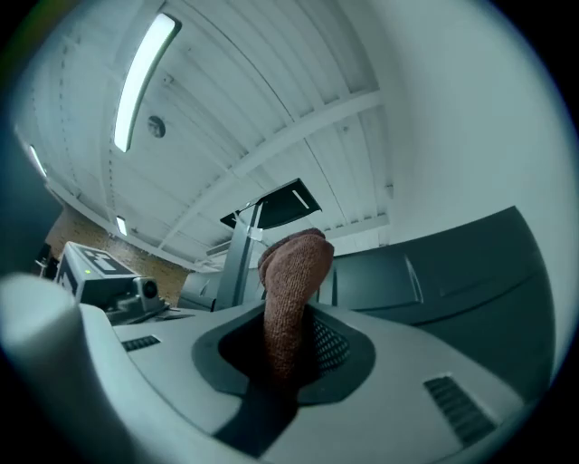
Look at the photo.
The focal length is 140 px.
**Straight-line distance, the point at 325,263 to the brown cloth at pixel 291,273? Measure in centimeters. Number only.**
2.6

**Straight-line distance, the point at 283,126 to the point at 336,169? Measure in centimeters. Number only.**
67.8

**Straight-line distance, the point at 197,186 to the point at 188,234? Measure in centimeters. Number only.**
167.4

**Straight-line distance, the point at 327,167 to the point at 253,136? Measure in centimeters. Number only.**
79.1

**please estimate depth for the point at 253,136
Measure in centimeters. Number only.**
107.5

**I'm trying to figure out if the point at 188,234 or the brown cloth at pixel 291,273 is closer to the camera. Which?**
brown cloth at pixel 291,273

